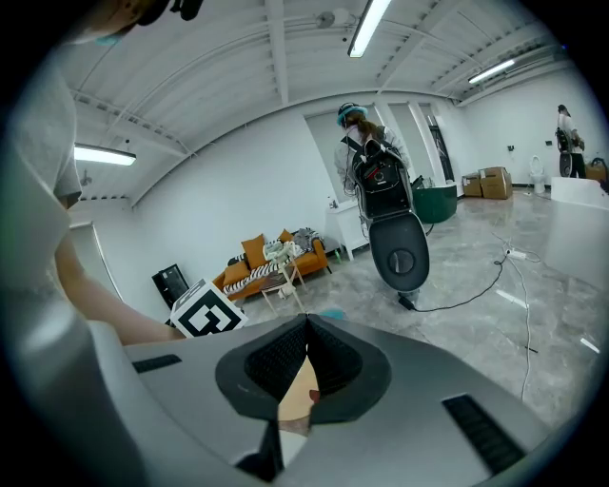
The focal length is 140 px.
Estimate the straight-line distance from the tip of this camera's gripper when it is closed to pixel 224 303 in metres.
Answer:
0.096

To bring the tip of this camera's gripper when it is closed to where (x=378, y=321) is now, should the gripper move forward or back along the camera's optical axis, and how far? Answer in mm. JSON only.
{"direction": "forward", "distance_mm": 867}

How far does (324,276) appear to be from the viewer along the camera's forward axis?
1.979 m

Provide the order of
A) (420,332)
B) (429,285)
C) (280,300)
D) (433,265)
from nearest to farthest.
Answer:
(420,332) → (429,285) → (433,265) → (280,300)

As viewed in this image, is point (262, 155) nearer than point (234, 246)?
Yes

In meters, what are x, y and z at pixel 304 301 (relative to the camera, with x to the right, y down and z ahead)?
(-0.047, 0.661, 1.619)

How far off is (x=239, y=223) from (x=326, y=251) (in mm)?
1607

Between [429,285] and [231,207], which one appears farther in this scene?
[231,207]

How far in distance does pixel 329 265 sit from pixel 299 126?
7.908ft

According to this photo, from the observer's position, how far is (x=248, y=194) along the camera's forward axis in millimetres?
2215

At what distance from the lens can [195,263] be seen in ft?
7.691

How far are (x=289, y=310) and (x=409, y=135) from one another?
402.2 cm

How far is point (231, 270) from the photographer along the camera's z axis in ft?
6.823

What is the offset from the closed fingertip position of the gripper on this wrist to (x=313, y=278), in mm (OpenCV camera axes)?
(88, 434, 1948)

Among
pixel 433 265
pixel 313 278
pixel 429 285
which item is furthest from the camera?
pixel 313 278

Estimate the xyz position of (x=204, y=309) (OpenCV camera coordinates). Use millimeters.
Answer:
(-113, 71, 128)

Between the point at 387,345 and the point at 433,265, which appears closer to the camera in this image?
the point at 387,345

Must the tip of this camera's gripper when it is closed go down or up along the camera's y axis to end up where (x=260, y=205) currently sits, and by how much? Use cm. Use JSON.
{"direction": "up", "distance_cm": 70.4}

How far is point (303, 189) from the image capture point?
227.5 cm

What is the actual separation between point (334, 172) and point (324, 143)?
56.5 cm

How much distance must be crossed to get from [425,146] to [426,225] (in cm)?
205.0

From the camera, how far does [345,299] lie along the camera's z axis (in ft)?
4.527

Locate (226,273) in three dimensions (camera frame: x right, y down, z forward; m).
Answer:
(-1.258, 0.443, 2.028)

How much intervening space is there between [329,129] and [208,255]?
3.179 metres

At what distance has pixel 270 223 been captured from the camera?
7.693 ft

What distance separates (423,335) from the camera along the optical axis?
68.6 centimetres

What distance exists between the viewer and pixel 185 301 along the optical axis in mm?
124
